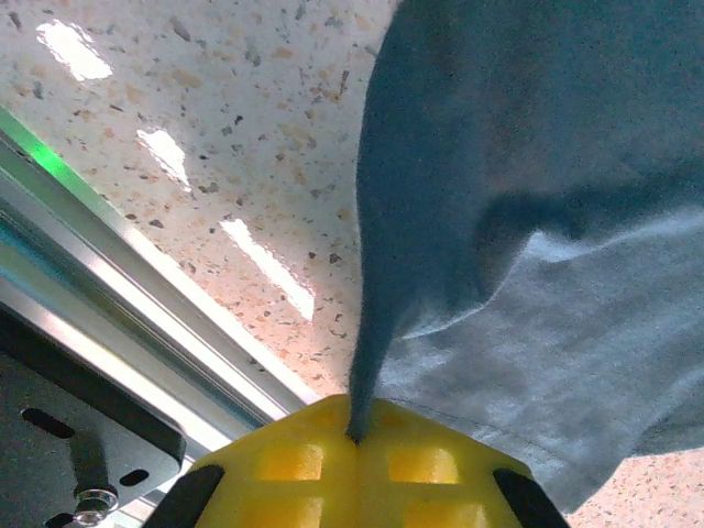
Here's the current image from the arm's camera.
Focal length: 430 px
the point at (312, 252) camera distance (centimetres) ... 12
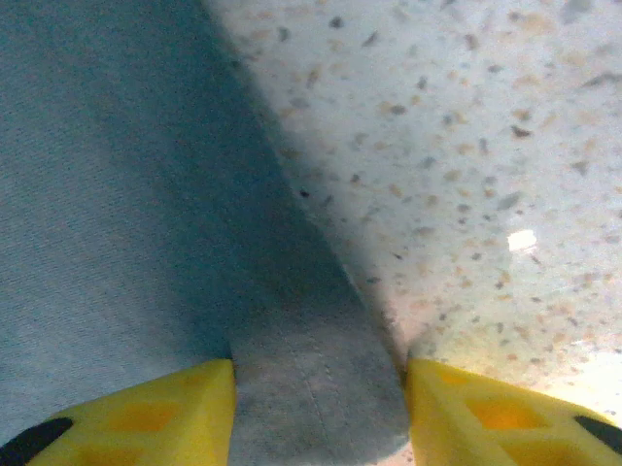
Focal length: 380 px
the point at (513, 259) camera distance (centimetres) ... 8
